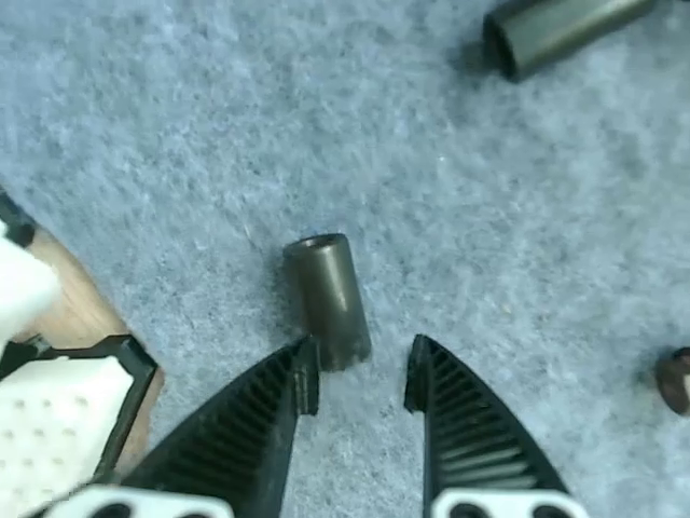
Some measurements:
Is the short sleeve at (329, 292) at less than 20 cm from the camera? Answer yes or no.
yes
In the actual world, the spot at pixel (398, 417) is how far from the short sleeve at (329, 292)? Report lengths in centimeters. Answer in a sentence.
A string stretched from the spot at pixel (398, 417) to the short sleeve at (329, 292) would measure 5.1 cm.
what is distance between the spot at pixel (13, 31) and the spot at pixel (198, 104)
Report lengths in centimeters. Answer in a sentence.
A string stretched from the spot at pixel (13, 31) to the spot at pixel (198, 104) would measure 5.1 cm.
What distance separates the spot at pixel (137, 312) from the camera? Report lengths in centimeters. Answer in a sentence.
Seen from the camera, the spot at pixel (137, 312) lies at a depth of 14.3 cm.
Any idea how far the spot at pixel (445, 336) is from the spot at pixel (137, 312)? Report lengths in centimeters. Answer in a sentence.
Measured in 3D, the distance from the spot at pixel (445, 336) to the spot at pixel (137, 312) is 9.1 cm.
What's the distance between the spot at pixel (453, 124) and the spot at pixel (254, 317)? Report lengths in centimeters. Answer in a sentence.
A straight line from the spot at pixel (453, 124) to the spot at pixel (254, 317) would be 7.8 cm long.
